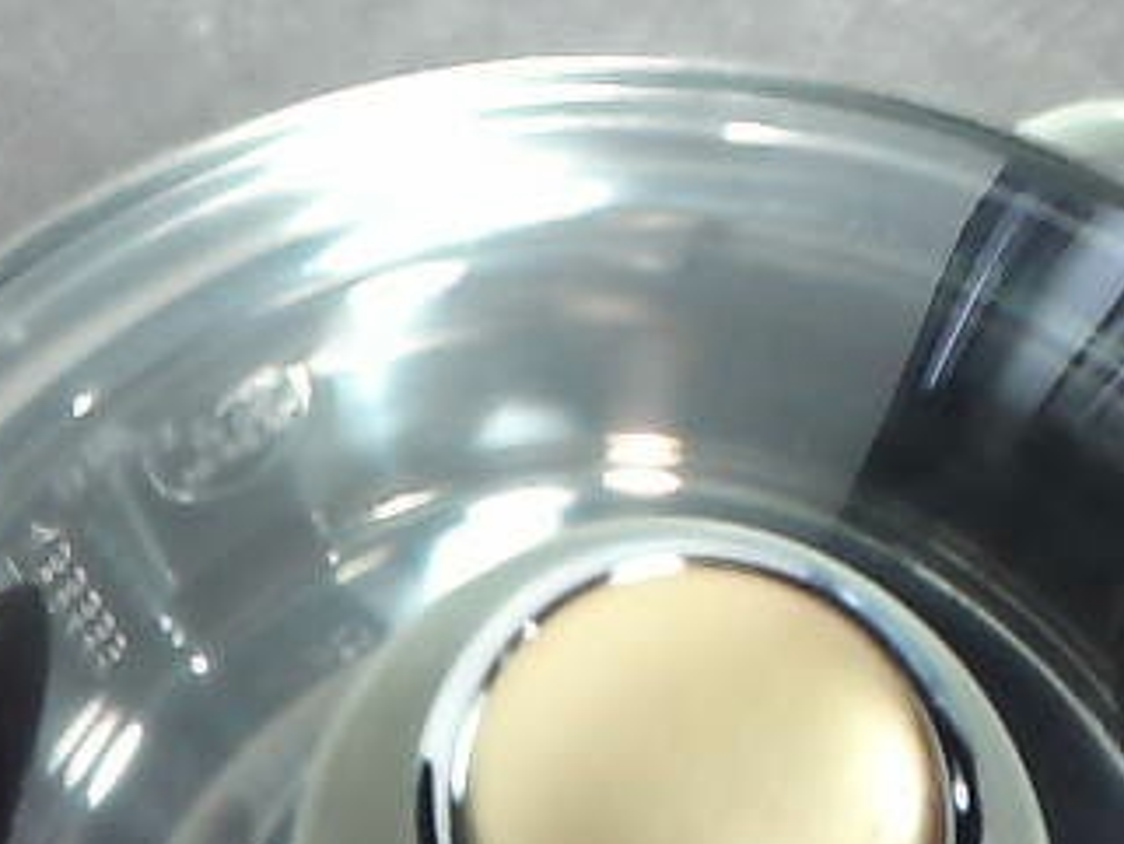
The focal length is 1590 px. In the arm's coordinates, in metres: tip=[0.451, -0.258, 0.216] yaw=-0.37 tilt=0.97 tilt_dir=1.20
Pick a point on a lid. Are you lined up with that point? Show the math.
Lid: at (519, 383)
Spot straight below the gripper: (588, 655)
Error right in the image ≈ -0.012 m
Error up in the image ≈ 0.082 m
Image right, in the arm's axes = (cos(yaw), sin(yaw)) = (cos(-0.37), sin(-0.37)) = (0.932, -0.362)
Image up, in the arm's axes = (-sin(yaw), cos(yaw)) = (0.362, 0.932)
Move = error right × image right + error up × image up = -0.012 × (0.932, -0.362) + 0.082 × (0.362, 0.932) = (0.018, 0.081) m
Target = tip + move = (0.451, -0.258) + (0.018, 0.081) = (0.469, -0.177) m
Length of the move = √(0.018² + 0.081²) = 0.083 m
Lined up (within 0.02 m)? 0.083 ≥ 0.02, so no
